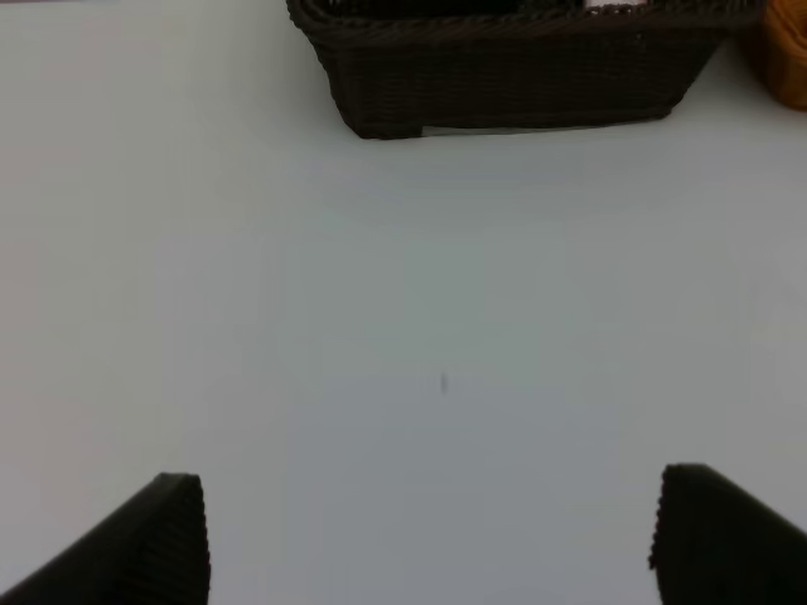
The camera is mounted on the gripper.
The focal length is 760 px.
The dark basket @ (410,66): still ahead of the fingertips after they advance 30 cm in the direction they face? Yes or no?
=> Yes.
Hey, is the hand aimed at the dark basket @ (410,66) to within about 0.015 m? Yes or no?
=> No.
